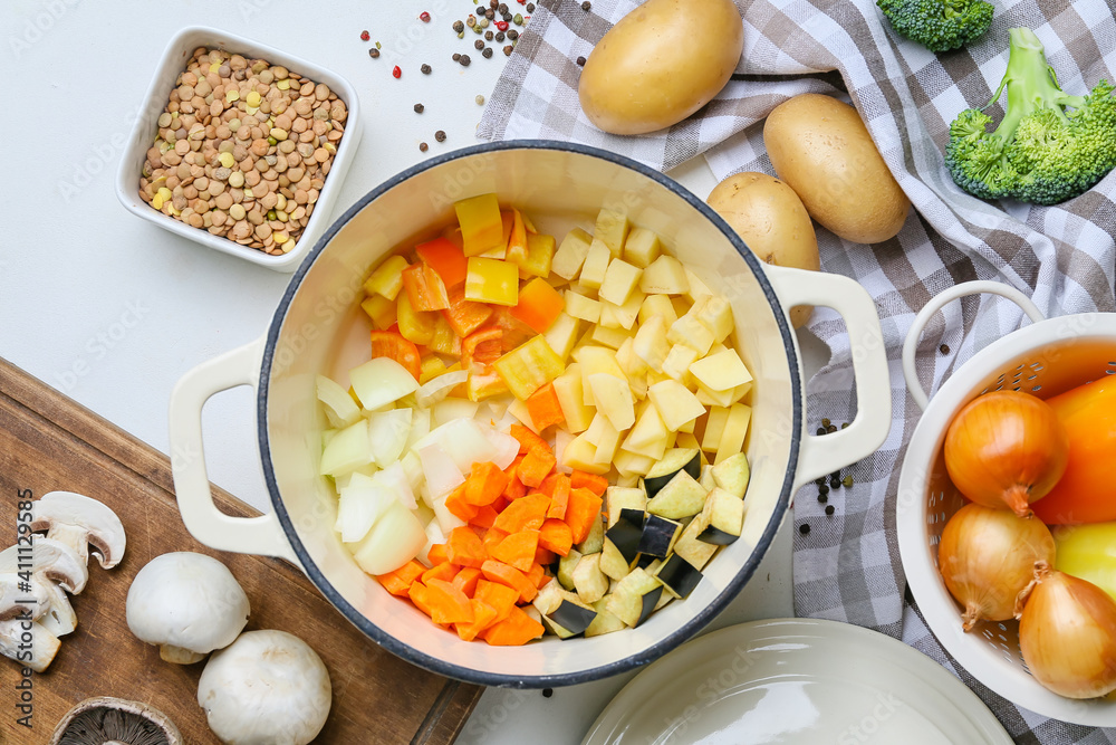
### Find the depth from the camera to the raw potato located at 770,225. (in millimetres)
Close to 488 mm.

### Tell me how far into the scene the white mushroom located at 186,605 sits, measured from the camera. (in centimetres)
It's about 46.2 cm away.

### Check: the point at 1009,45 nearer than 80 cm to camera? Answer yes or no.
yes

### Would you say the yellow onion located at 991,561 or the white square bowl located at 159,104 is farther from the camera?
The white square bowl, I'd say.

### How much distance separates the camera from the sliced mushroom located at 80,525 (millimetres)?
About 491 mm.

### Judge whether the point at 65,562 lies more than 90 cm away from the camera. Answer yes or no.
no

